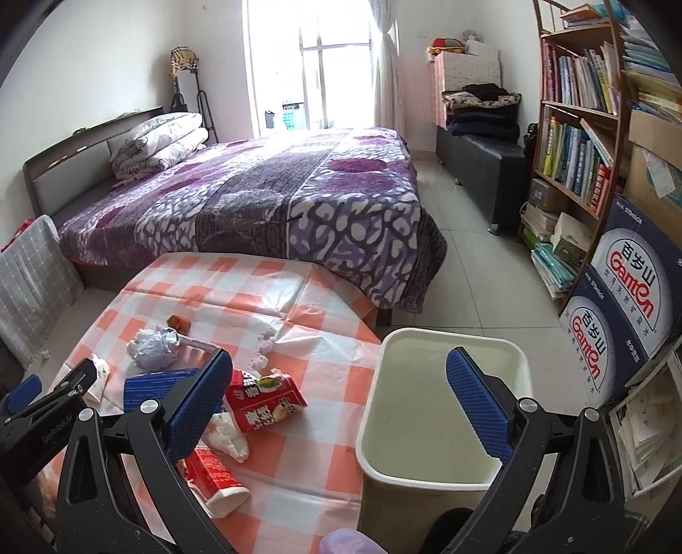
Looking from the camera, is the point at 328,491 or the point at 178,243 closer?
the point at 328,491

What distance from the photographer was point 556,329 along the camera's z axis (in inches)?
24.90

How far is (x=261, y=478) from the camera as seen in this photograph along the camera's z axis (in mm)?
216

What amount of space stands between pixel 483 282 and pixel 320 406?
0.778 m

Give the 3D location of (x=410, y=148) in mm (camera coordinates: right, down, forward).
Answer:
(647, -1218, 2197)

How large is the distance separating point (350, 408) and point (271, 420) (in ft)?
0.309

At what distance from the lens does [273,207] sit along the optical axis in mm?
561

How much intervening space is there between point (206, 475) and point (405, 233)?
0.515 metres

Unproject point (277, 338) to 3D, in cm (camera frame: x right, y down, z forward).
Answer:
(-9.2, 8.6, 36.6)

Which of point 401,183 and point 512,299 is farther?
point 512,299

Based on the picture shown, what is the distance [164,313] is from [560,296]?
1.092 meters

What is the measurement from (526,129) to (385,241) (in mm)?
1488

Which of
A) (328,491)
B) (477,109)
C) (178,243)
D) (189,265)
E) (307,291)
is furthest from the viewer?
(477,109)

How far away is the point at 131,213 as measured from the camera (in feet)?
2.297

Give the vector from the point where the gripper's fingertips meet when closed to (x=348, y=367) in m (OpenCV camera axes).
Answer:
(0.009, 0.082, 0.206)

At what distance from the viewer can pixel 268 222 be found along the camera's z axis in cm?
55.9

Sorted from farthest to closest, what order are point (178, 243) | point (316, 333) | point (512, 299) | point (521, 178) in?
point (521, 178)
point (512, 299)
point (178, 243)
point (316, 333)

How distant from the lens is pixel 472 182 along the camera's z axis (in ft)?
4.121

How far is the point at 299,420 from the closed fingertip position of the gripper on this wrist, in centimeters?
20.4

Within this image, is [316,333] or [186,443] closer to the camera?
[186,443]

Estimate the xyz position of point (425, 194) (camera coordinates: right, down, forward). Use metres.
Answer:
(0.523, -0.520, 1.518)

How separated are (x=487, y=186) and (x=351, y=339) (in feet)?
3.555

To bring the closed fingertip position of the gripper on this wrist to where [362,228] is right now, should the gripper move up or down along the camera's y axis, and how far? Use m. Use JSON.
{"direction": "up", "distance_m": 0.138}

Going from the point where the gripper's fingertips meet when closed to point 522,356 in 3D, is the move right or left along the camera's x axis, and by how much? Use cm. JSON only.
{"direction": "right", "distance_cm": 26.5}

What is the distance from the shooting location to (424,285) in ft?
1.865

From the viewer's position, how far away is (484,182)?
1.090m

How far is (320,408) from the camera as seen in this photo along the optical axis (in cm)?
28.8
